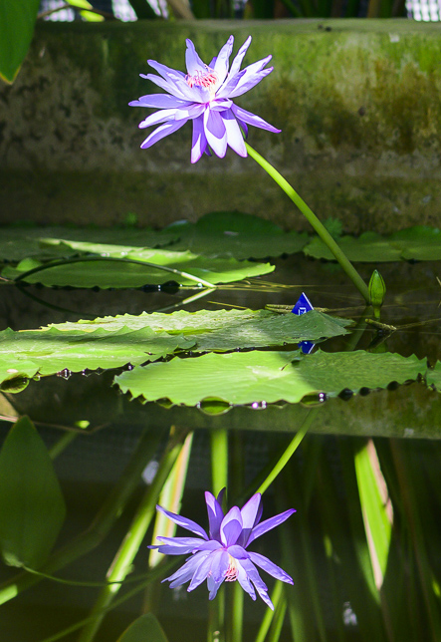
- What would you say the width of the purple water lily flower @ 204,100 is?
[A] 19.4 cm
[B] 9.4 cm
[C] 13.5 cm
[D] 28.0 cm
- C
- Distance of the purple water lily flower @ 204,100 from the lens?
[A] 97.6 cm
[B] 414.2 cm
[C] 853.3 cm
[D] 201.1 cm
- A
